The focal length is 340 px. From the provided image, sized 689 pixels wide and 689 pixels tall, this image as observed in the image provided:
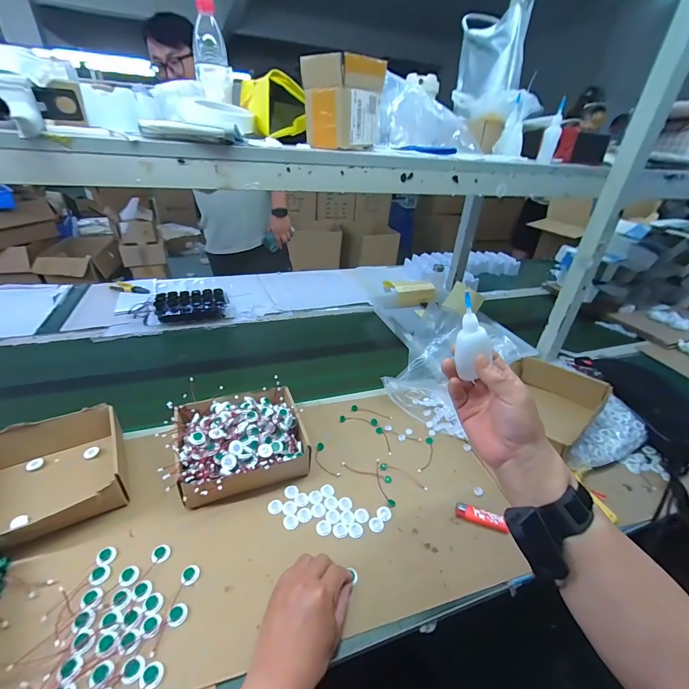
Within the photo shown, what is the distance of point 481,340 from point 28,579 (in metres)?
0.64

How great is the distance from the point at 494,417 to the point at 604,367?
69.7cm

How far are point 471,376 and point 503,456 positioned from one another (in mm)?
95

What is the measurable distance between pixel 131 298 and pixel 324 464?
0.91 meters

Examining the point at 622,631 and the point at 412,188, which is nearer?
the point at 622,631

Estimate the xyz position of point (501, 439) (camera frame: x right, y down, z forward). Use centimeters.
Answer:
(17.4, 10.6, 38.1)

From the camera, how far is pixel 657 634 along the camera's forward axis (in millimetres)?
305

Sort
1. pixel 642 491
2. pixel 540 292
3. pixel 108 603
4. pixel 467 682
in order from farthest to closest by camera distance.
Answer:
pixel 540 292, pixel 467 682, pixel 642 491, pixel 108 603

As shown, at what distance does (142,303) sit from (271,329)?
0.42 m

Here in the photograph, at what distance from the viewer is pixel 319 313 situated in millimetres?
1158

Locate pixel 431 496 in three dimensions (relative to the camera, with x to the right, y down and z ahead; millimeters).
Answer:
(151, 263, 593)

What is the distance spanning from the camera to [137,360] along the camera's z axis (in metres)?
1.01

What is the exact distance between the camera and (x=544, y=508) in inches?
14.21

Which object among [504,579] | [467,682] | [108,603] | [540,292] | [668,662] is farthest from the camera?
[540,292]

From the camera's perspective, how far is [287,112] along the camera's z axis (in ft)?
2.09

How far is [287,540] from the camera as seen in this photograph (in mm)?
515

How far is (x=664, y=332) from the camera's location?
113.3 cm

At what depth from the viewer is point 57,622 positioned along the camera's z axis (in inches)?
15.65

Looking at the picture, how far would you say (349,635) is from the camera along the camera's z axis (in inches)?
16.61

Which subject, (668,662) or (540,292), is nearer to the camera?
(668,662)

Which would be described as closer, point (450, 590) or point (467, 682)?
point (450, 590)

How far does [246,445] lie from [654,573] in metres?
0.52

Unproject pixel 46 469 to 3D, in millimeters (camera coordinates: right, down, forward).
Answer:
(-505, 212, 581)
